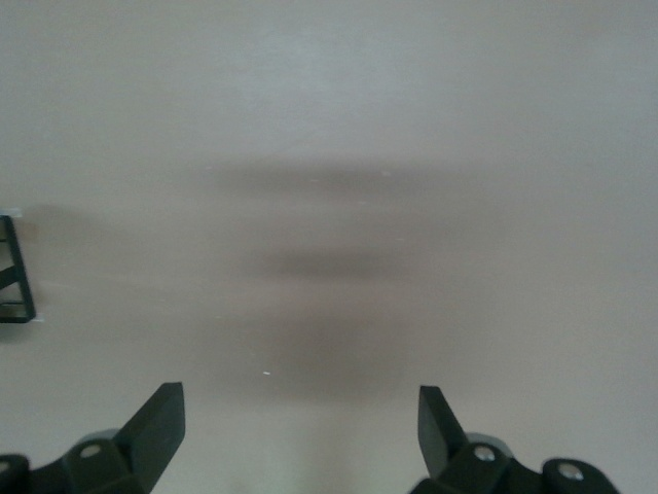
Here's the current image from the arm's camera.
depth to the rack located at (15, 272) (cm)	45.9
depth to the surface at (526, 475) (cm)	10.2
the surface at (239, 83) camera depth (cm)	41.3
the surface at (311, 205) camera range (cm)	45.5
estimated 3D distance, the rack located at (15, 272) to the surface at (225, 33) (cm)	36.3
